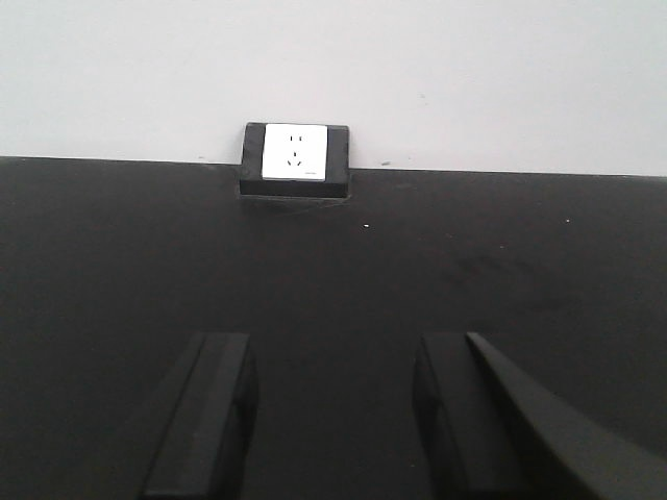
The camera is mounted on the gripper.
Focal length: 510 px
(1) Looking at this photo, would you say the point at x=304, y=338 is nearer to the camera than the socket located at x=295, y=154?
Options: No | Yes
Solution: Yes
